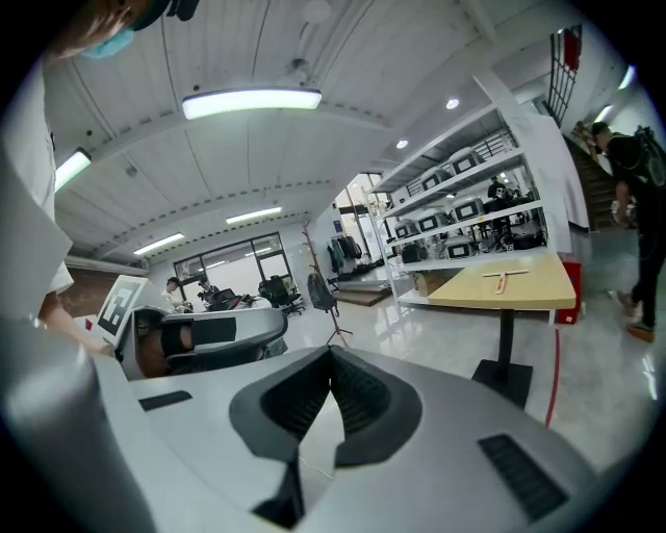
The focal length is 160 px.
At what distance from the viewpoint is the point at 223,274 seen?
4.037 m

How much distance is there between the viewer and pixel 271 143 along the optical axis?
1.754 metres

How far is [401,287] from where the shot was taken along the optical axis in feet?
9.699

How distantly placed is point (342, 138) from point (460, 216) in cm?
209.0

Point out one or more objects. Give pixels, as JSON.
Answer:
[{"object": "table", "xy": [535, 293]}, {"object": "squeegee", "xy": [503, 277]}]

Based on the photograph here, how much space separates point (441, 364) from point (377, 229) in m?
1.873

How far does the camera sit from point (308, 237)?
5.983 feet

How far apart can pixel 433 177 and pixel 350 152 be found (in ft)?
5.951

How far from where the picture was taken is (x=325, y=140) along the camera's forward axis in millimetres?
2044

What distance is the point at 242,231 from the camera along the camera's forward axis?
4202mm

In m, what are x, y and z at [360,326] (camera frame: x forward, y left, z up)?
(2.269, -0.438, -0.848)

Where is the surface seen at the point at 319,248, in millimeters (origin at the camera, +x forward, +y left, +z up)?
(5283, 383, 727)

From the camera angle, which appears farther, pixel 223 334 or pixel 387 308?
pixel 387 308

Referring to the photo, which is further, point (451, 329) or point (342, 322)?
point (342, 322)

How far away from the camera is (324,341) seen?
2145 mm

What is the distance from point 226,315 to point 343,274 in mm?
5248

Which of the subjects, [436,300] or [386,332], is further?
[386,332]

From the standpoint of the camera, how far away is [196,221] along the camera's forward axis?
2723mm
